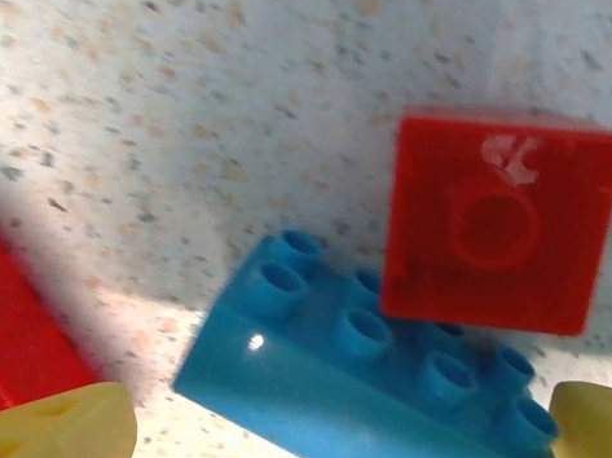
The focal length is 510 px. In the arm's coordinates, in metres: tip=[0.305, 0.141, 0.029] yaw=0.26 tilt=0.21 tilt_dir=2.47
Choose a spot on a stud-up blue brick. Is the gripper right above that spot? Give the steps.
Stud-up blue brick: at (369, 395)
Where the gripper would land: (339, 406)
Offset right in the image ≈ 0.006 m
Offset up in the image ≈ 0.012 m
Image right, in the arm's axes = (cos(yaw), sin(yaw)) = (cos(0.26), sin(0.26)) = (0.966, 0.257)
Image up, in the arm's axes = (-sin(yaw), cos(yaw)) = (-0.257, 0.966)
Move = offset right × image right + offset up × image up = 0.006 × (0.966, 0.257) + 0.012 × (-0.257, 0.966) = (0.003, 0.013) m
New position = tip + move = (0.305, 0.141) + (0.003, 0.013) = (0.308, 0.154) m
Distance to move = √(0.003² + 0.013²) = 0.013 m
Lined up (within 0.02 m)? 0.013 < 0.02, so yes
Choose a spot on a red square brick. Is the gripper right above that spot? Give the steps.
Red square brick: at (505, 220)
Where the gripper would land: (339, 406)
Offset right in the image ≈ 0.025 m
Offset up in the image ≈ 0.038 m
Image right, in the arm's axes = (cos(yaw), sin(yaw)) = (cos(0.26), sin(0.26)) = (0.966, 0.257)
Image up, in the arm's axes = (-sin(yaw), cos(yaw)) = (-0.257, 0.966)
Move = offset right × image right + offset up × image up = 0.025 × (0.966, 0.257) + 0.038 × (-0.257, 0.966) = (0.014, 0.043) m
New position = tip + move = (0.305, 0.141) + (0.014, 0.043) = (0.319, 0.184) m
Distance to move = √(0.014² + 0.043²) = 0.045 m
Lined up (within 0.02 m)? 0.045 ≥ 0.02, so no
